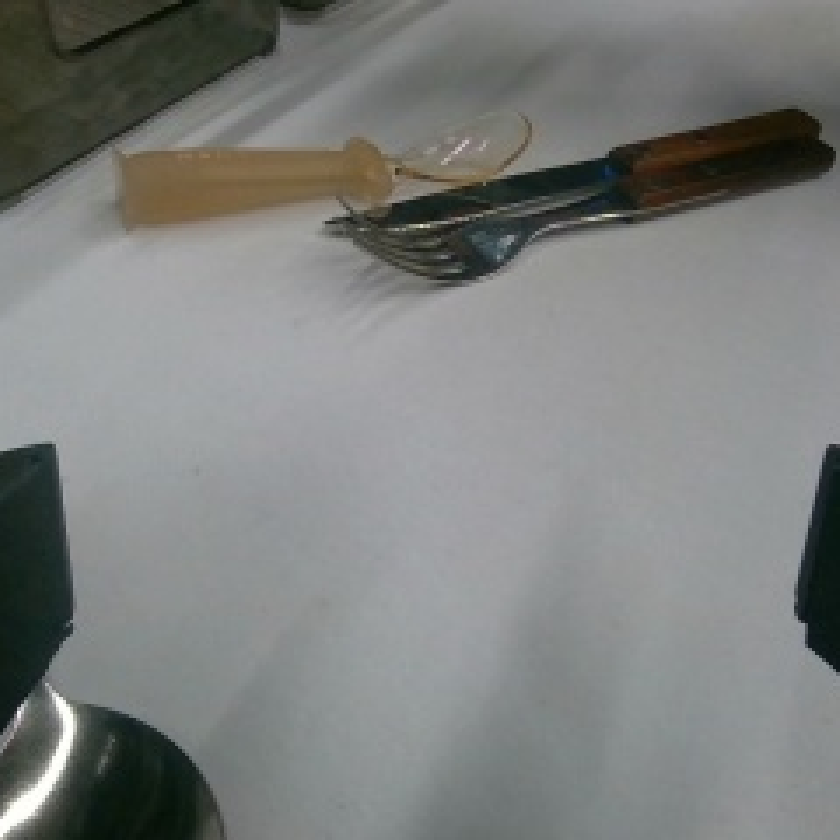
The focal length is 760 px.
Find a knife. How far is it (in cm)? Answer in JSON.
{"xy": [558, 183], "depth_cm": 24.0}
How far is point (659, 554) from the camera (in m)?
0.158
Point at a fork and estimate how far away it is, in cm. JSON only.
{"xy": [460, 253], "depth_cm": 21.4}
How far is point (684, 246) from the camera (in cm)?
23.6
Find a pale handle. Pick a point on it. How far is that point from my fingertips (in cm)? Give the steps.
Where the fingertips would meet: at (433, 462), depth ≈ 11.2 cm
Pale handle: at (187, 183), depth ≈ 20.7 cm
Ahead = object depth - fingertip depth = 20.7 - 11.2 = 9.5 cm
Right of the fingertips ≈ -5.8 cm
Down from the fingertips ≈ -7.1 cm
Straight-line distance = √(ahead² + right² + down²) = √(9.5² + (-5.8)² + (-7.1)²) = 13.2 cm
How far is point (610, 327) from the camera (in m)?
0.205
